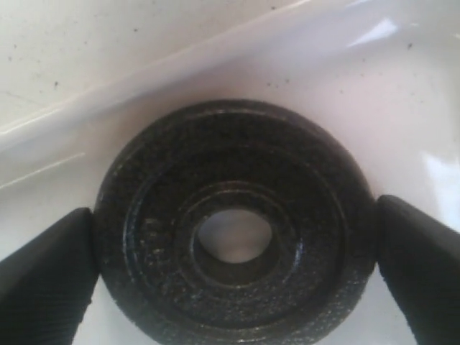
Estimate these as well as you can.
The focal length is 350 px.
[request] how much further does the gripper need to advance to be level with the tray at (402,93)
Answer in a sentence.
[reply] Along the tool axis, the tray at (402,93) sits beyond the tool tip by 1.5 centimetres.
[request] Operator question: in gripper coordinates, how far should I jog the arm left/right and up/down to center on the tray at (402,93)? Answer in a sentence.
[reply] The sideways and vertical offset from the gripper's axis to the tray at (402,93) is 5.8 centimetres to the right and 5.0 centimetres up.
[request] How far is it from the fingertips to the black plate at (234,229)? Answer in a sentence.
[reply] The gap between the jaw tips and the black plate at (234,229) is about 0.7 centimetres.
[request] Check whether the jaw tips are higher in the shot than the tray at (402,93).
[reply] No.
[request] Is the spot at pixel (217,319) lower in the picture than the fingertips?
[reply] Yes.
